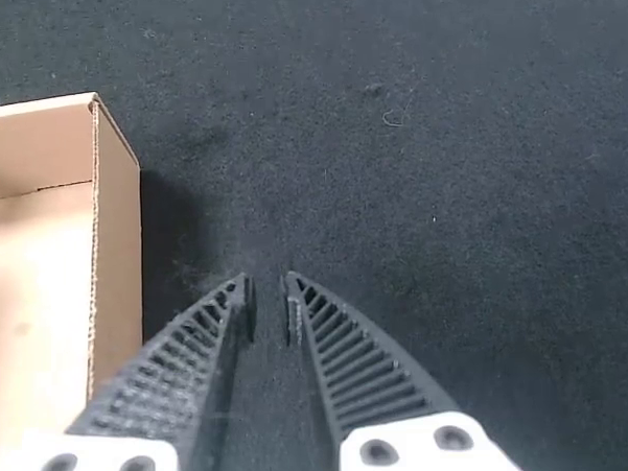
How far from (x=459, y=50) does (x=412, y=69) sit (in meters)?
0.029

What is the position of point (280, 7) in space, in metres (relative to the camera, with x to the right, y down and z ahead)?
(-0.020, -0.138, 0.286)

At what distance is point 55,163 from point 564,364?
0.763 feet

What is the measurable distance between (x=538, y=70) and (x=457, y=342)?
0.156 metres

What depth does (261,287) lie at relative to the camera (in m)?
0.204

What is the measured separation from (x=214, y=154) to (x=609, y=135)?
0.193 metres

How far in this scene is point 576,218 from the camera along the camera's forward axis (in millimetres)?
212

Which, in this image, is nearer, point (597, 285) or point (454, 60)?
point (597, 285)

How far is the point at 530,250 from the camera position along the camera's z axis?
8.11 inches

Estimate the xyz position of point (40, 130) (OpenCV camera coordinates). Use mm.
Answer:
(-117, -45, 199)

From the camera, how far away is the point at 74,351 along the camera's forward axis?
195 millimetres

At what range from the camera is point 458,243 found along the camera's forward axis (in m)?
0.209

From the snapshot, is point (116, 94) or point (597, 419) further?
point (116, 94)

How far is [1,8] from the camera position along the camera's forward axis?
0.301 m

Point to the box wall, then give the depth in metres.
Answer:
(116, 243), 0.182 metres

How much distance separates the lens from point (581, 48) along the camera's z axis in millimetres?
258

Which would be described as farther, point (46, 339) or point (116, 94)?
point (116, 94)

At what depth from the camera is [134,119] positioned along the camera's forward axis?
0.253m
